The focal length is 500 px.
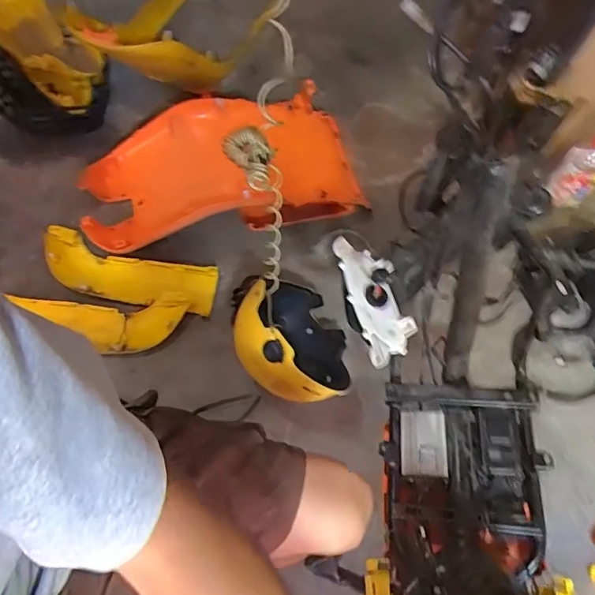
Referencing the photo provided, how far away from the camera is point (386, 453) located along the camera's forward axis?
0.755 meters

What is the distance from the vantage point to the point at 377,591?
0.649 meters

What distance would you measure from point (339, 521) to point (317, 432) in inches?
17.76

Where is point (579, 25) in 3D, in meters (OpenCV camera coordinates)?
(0.169, -0.163, 0.299)

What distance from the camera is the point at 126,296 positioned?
3.347 feet

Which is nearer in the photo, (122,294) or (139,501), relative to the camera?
(139,501)

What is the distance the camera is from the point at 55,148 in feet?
3.717

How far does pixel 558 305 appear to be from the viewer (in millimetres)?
1115

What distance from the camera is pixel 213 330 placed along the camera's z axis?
100.1 cm

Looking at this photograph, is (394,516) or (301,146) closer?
(394,516)

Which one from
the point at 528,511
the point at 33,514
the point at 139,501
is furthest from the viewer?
the point at 528,511

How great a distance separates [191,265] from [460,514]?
684 millimetres

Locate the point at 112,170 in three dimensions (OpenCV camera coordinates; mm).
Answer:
(-403, -278, 1082)

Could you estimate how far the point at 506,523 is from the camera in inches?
27.17

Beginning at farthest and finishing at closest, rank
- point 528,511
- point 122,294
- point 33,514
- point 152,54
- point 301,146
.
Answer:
point 301,146 > point 122,294 > point 152,54 > point 528,511 > point 33,514

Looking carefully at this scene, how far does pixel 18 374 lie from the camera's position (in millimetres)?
233

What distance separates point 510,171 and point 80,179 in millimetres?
907

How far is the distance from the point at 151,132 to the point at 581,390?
1.047m

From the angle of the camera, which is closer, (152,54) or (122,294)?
(152,54)

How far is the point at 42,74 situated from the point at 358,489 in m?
1.067

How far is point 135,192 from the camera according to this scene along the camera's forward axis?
1.108m

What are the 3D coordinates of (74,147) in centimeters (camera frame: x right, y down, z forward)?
(-51.0, -34.4, 113.7)

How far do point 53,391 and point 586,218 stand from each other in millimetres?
1298
